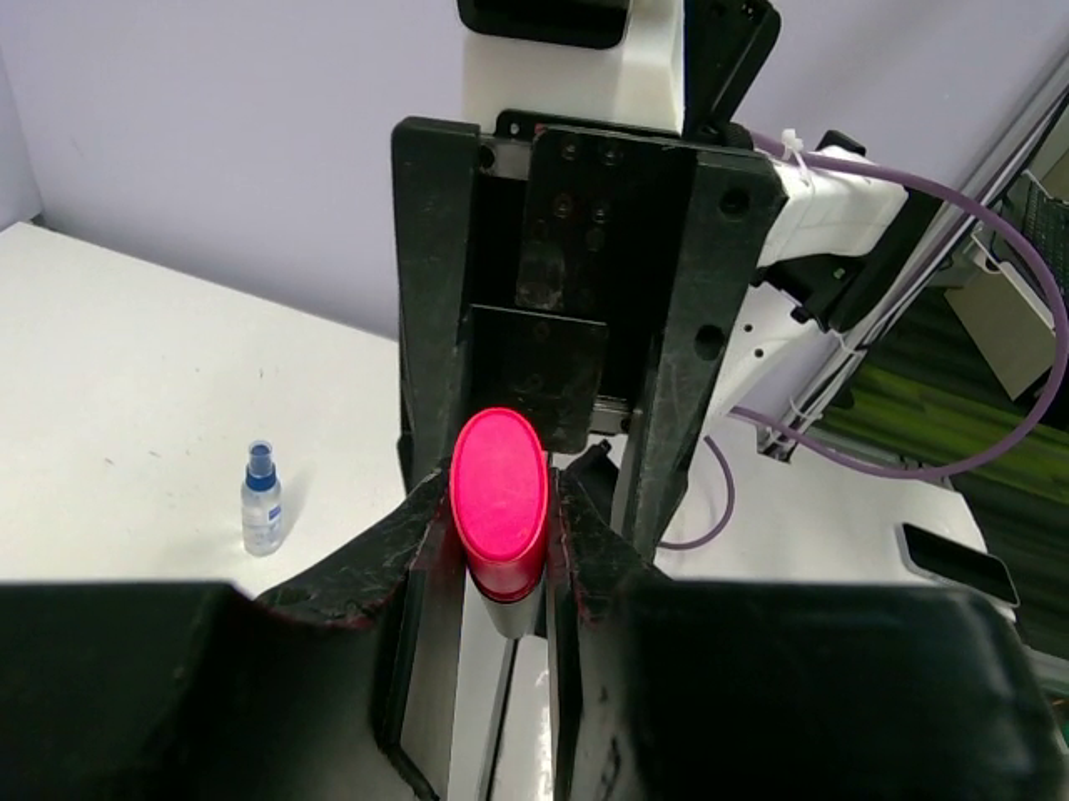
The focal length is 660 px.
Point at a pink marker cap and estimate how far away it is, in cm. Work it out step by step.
Pixel: (498, 474)
Endpoints: (451, 504), (547, 504)
Span in the image = 547 - 451 = 96 px
Physical span ≈ 1.7 cm
Distance from the camera = focal length × physical span / span in the image = 660 × 1.7 / 96 = 11.7 cm
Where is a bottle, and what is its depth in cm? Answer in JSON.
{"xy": [261, 491], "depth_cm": 52.2}
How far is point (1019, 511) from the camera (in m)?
2.41
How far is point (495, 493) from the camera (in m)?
0.12
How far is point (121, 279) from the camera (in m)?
0.77
